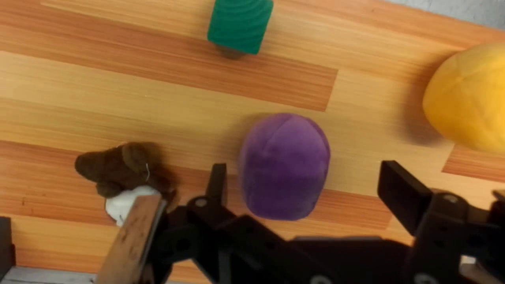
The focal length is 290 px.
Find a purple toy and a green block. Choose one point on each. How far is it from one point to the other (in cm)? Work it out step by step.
Purple toy: pixel (284, 167), depth ≈ 17.3 cm
Green block: pixel (240, 25), depth ≈ 15.6 cm
Gap across the image ≈ 8.2 cm
Depth gap = 17.3 − 15.6 = 1.7 cm
Total distance = √(gap across the image² + depth gap²) = √(8.2² + 1.7²) = 8.4 cm
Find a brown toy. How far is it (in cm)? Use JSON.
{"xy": [118, 169], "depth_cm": 19.1}
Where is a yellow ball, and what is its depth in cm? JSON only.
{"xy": [469, 98], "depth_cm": 17.1}
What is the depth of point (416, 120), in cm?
22.4
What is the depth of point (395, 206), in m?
0.15
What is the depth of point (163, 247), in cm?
10.7
